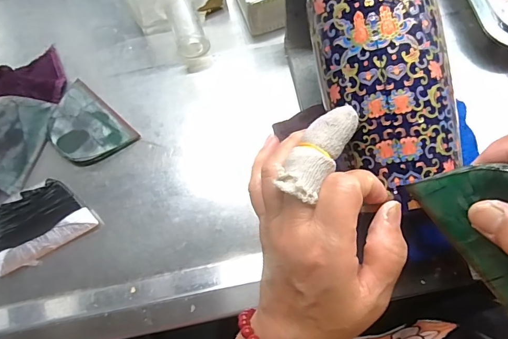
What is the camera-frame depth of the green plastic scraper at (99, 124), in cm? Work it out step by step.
Opposite edges: (69, 84), (133, 143)
Physical span across the line of sight ≈ 7.9 cm
Span in pixels = √((133 - 69)² + (143 - 84)²) = 87 px
Focal length ≈ 390 px
Distance from the camera = focal length · physical span / span in pixels = 390 · 7.9 / 87 = 35.4 cm
